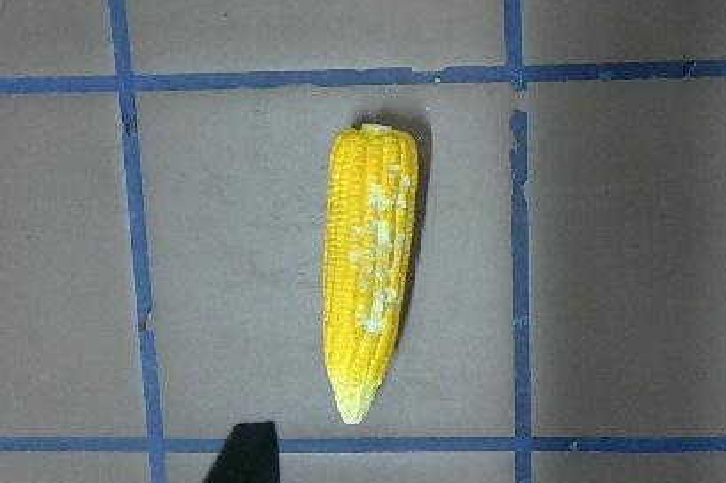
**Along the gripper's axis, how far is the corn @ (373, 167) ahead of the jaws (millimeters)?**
300 millimeters.

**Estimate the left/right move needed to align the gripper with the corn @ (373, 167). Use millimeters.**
62 millimeters to the left.

